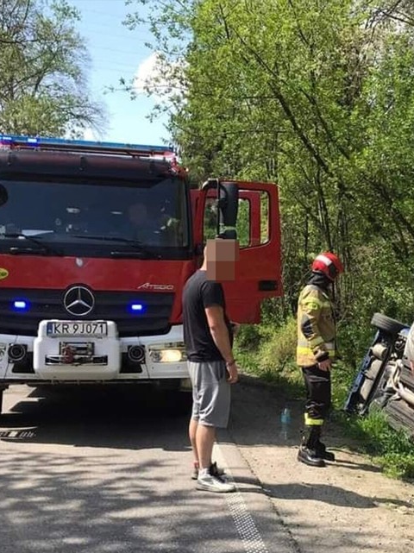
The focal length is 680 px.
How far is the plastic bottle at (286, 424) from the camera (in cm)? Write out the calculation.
Edges: (286, 406), (285, 441)
Actual size ≈ 36.3 cm
Size in the image = √((286 - 285)² + (441 - 406)²) = 35 px
Depth = focal length · actual size / size in the image = 680 · 36.3 / 35 = 705.3 cm
